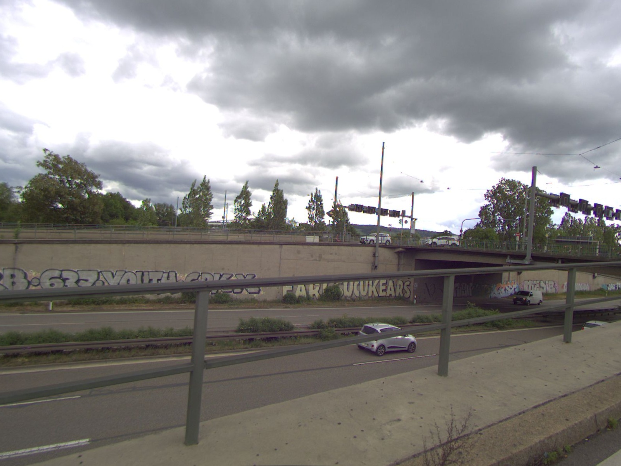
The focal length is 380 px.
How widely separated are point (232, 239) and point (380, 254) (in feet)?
64.2

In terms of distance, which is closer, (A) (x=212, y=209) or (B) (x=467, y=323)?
(B) (x=467, y=323)

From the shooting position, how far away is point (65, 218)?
118 ft

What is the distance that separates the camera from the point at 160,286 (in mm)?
32137

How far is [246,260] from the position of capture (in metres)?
36.7

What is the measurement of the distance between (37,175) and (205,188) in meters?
16.9

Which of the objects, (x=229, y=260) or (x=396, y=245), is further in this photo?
(x=396, y=245)

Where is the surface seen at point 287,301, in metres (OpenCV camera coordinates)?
(-2.26, 6.38, 37.11)

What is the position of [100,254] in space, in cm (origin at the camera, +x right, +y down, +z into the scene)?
(-1669, 162, 2947)

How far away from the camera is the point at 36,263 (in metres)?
27.1

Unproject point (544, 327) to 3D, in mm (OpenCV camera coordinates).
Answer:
(19621, 7610, 33152)

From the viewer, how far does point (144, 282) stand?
3140cm

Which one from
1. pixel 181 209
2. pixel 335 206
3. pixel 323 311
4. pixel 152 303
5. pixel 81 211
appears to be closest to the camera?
pixel 152 303

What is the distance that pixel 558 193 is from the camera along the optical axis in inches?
1551

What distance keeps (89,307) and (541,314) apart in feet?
140

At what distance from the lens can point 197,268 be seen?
111ft

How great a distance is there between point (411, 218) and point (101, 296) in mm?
59810

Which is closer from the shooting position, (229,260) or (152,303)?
(152,303)

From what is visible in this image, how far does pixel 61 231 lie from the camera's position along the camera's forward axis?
1312 inches

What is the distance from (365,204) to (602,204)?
110 feet

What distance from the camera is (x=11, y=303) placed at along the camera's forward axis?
83.3 feet

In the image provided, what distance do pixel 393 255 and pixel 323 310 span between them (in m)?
17.4

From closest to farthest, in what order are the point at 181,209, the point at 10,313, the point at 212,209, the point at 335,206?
the point at 10,313
the point at 212,209
the point at 181,209
the point at 335,206
